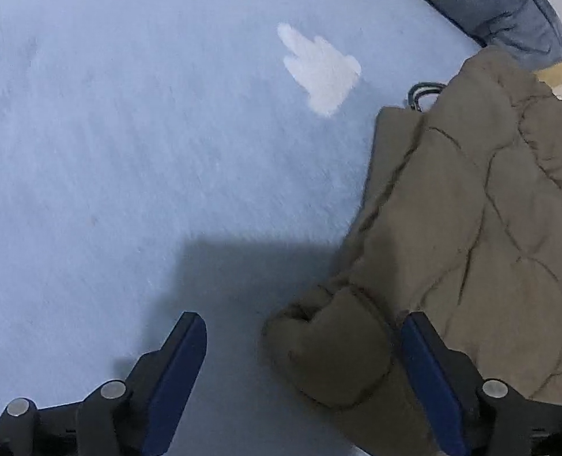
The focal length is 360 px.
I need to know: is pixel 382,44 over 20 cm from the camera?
yes
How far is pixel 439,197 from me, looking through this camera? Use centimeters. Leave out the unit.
16
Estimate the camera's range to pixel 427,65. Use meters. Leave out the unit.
0.32
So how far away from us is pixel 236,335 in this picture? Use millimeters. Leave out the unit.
164
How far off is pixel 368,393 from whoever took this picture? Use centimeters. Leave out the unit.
12
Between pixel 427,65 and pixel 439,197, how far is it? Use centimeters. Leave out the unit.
25
